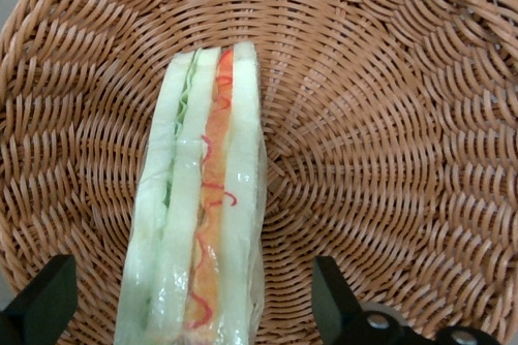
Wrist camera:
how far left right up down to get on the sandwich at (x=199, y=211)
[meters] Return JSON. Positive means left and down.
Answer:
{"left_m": -0.001, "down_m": -0.021}
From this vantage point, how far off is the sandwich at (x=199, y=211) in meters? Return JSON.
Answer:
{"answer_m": 0.161}
